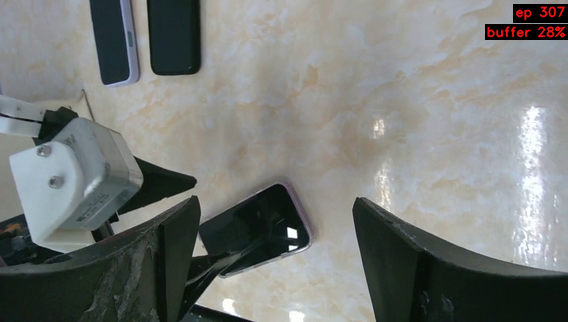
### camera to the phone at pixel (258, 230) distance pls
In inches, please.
about 12.5 inches

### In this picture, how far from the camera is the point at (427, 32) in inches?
about 8.8 inches

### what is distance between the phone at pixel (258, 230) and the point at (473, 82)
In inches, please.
about 9.4 inches

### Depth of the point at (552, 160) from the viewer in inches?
about 7.8 inches

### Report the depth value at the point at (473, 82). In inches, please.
about 8.4 inches

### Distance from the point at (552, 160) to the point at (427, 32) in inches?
about 5.0 inches

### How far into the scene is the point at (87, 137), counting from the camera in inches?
about 5.2 inches

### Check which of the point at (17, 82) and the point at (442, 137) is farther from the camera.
the point at (17, 82)

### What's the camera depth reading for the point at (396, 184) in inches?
about 9.9 inches

